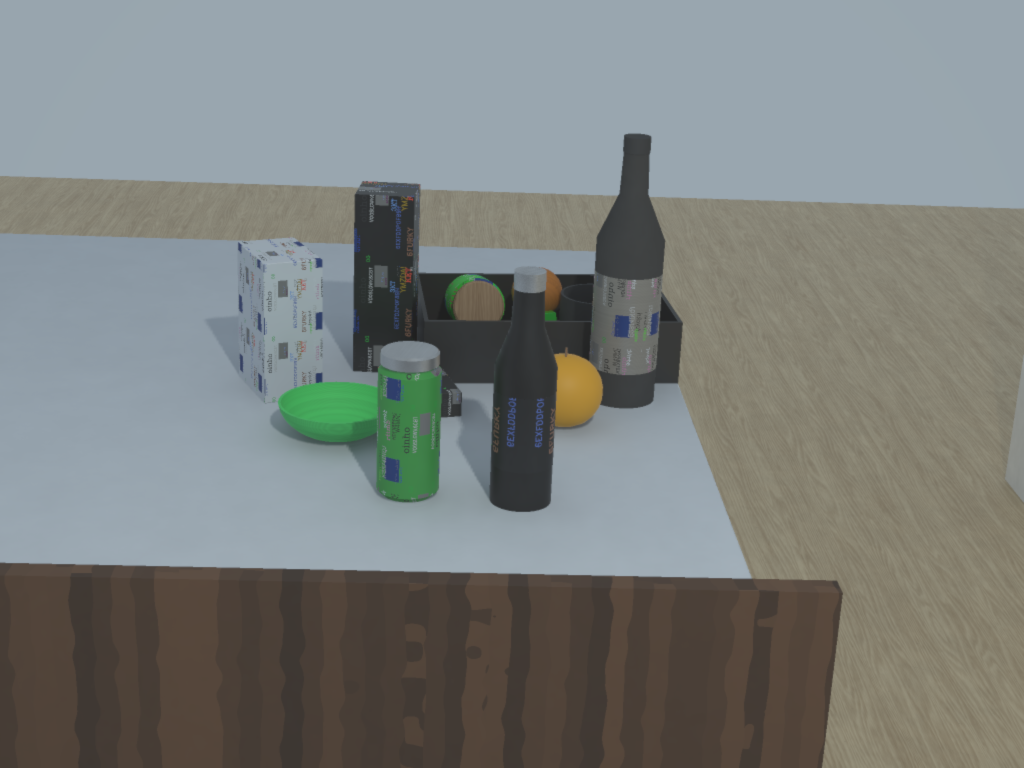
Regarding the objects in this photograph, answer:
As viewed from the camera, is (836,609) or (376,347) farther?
(376,347)

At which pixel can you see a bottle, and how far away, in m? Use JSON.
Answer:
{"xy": [628, 286], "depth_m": 1.834}

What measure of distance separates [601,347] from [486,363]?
0.145 meters

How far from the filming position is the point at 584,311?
1.985 meters

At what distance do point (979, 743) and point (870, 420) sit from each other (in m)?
1.508

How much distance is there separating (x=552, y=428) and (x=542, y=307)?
0.392ft

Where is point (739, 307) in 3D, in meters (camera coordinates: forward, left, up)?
(5.054, -0.686, 0.231)

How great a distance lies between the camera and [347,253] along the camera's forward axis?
2.447m

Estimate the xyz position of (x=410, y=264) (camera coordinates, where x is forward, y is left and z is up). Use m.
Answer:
(1.915, 0.116, 0.137)

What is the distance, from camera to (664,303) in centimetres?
202.2

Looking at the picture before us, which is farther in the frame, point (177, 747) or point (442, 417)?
point (442, 417)

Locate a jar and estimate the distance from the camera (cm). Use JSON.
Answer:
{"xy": [408, 421], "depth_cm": 157.8}

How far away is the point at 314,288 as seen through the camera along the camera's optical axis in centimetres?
183.1

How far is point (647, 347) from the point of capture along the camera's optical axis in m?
1.866

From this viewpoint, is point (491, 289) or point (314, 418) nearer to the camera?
point (314, 418)

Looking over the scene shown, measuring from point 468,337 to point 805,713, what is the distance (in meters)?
0.792

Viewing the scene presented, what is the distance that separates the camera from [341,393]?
182.2 centimetres

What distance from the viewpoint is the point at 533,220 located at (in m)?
5.960

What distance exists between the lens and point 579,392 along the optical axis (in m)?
1.778
